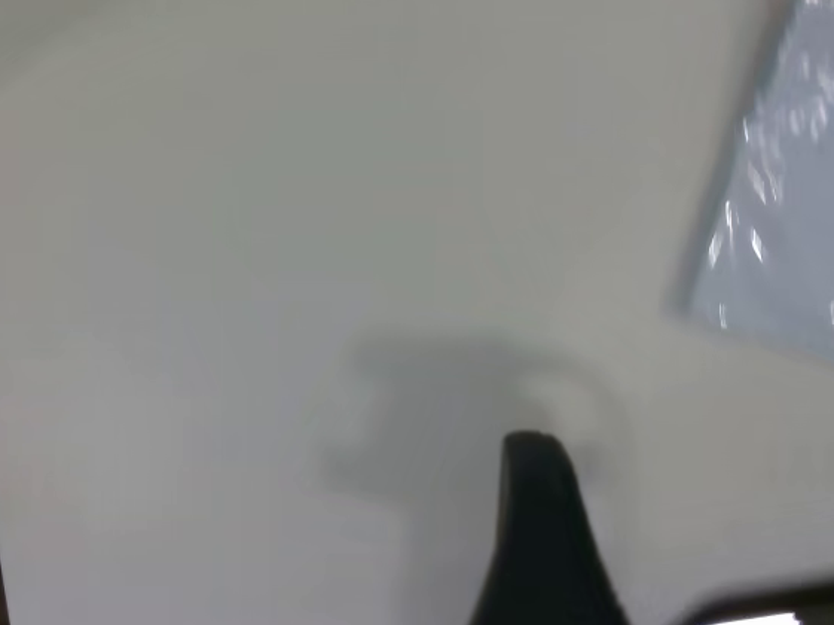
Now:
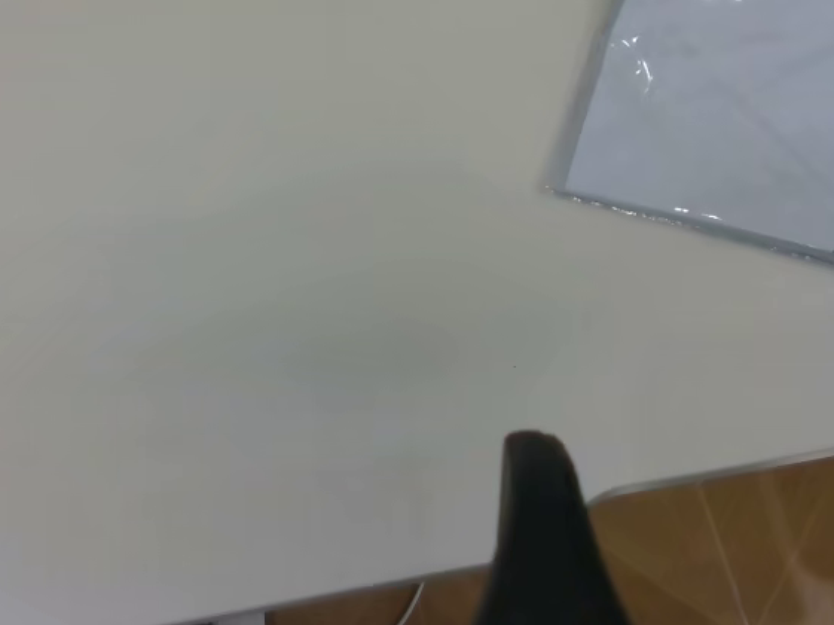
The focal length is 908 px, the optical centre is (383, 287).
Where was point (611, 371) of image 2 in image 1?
[724, 500]
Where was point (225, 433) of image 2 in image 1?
[384, 555]
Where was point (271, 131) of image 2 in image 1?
[396, 250]
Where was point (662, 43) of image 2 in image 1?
[794, 147]
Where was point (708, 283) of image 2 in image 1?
[821, 412]
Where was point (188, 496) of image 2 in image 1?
[360, 609]
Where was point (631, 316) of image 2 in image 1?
[745, 446]
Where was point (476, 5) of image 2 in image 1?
[596, 92]
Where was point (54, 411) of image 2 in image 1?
[240, 533]
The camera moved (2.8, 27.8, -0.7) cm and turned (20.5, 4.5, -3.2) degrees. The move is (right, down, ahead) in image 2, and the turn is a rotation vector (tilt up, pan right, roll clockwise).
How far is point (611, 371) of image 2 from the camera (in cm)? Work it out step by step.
Match in image 1: (724, 500)
Lens distortion: small
Without the rotation = (724, 500) rotated by (-20.5, -4.5, 3.2) degrees = (671, 901)
Disparity in y = 901 - 371 = 530 px
Pixels from centre = 901 - 287 = 614 px
Depth = (focal length * move down - pixels from centre * move ahead) / disparity = (908 * 27.8 - 614 * (-0.7)) / 530 = (25242.4 - (-429.8)) / 530 = 25672.2 / 530 = 48.4 cm
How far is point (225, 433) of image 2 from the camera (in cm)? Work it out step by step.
Match in image 1: (384, 555)
Lens distortion: small
Without the rotation = (384, 555) rotated by (-20.5, -4.5, 3.2) degrees = (276, 969)
Disparity in y = 969 - 433 = 536 px
Pixels from centre = 969 - 287 = 682 px
Depth = (focal length * move down - pixels from centre * move ahead) / disparity = (908 * 27.8 - 682 * (-0.7)) / 536 = (25242.4 - (-477.4)) / 536 = 25719.8 / 536 = 48.0 cm
